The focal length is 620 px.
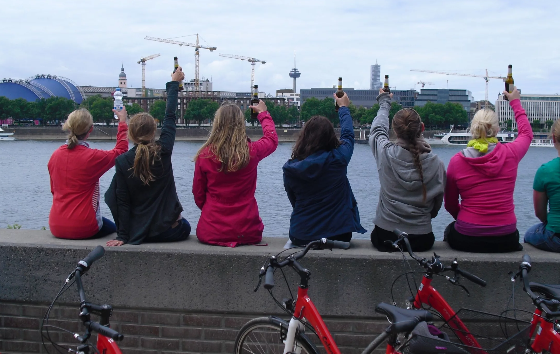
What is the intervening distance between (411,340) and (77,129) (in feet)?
9.92

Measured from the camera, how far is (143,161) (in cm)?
420

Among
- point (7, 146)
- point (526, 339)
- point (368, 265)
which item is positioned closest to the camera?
point (526, 339)

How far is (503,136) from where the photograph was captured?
6835 centimetres

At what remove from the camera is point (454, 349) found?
91.6 inches

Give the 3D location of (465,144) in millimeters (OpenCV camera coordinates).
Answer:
(22409, -3914, 75016)

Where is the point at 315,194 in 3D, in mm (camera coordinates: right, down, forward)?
(243, 124, 4274)

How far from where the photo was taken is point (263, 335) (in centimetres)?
349

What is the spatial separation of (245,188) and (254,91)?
793mm

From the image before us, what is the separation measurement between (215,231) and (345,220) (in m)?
0.90

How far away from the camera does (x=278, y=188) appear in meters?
23.8

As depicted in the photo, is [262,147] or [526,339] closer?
[526,339]

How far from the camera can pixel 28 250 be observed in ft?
13.6

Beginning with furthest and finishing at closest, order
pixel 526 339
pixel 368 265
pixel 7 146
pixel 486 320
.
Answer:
1. pixel 7 146
2. pixel 368 265
3. pixel 486 320
4. pixel 526 339

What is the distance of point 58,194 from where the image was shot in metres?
4.56

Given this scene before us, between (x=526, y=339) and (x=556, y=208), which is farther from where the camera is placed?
(x=556, y=208)

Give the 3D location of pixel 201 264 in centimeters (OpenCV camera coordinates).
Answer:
(-52, 57, 404)

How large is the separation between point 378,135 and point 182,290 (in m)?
1.71

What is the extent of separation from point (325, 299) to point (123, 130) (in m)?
2.07

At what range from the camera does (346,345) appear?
4.05 meters

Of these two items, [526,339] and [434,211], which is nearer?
[526,339]

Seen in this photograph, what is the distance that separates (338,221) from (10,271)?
226cm

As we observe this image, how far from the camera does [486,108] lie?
445cm
